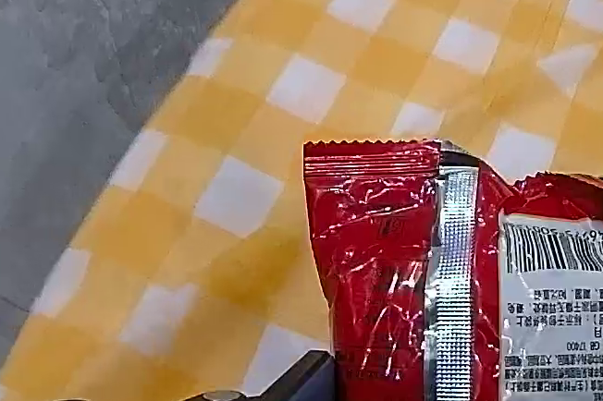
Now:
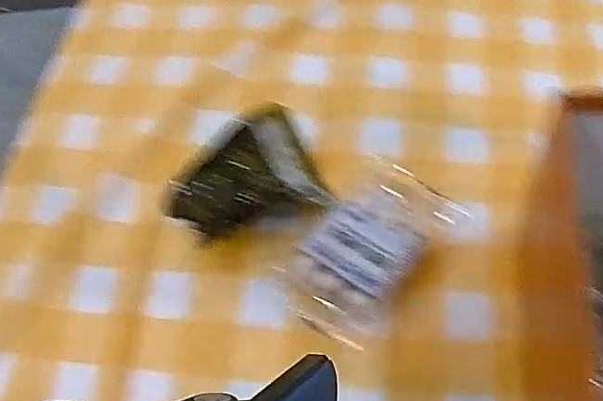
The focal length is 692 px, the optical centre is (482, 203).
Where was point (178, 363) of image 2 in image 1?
out of view
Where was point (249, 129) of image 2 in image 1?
out of view
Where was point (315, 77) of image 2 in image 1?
out of view
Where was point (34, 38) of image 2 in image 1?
out of view
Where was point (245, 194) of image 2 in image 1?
hidden
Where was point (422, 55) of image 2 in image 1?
out of view
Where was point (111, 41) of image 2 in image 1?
out of view
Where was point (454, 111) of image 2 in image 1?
out of view
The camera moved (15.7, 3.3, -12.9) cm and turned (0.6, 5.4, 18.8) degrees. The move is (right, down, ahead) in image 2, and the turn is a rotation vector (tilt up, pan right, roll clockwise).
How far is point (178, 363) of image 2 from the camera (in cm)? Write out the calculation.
Same point in image 1: out of view, so can't triangulate
Depth ≈ 33.1 cm
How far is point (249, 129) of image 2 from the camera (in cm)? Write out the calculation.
Same point in image 1: out of view, so can't triangulate
Depth ≈ 39.2 cm
